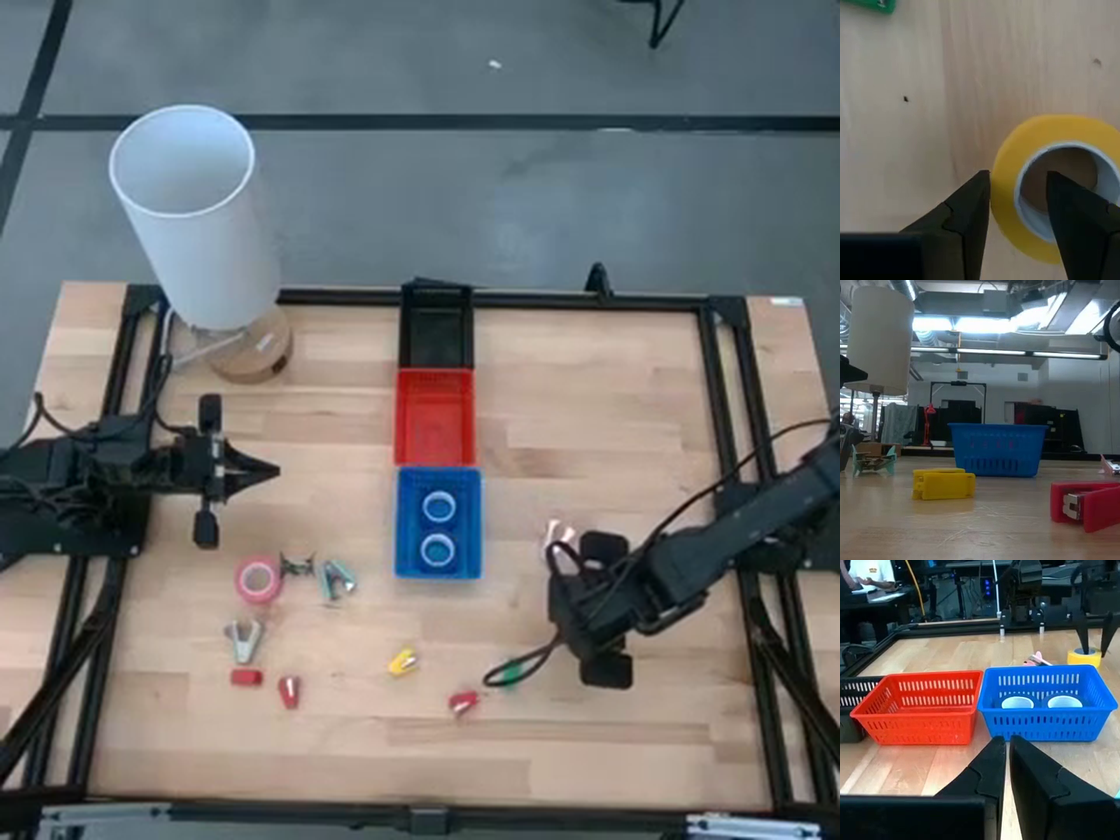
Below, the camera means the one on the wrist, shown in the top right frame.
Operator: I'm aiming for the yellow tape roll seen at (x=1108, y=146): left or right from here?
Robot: right
